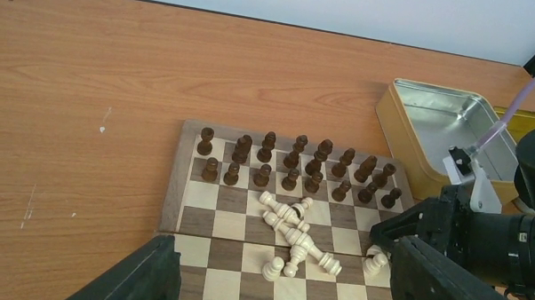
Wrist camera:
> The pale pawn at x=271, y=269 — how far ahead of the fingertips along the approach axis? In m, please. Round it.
Roughly 0.15m.
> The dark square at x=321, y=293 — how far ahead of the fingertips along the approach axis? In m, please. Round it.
Roughly 0.16m.
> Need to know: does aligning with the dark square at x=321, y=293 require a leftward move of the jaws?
Nope.
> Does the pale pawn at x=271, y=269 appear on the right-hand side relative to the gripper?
Nope.
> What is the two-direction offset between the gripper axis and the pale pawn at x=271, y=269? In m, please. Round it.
Left 0.01m, down 0.17m.
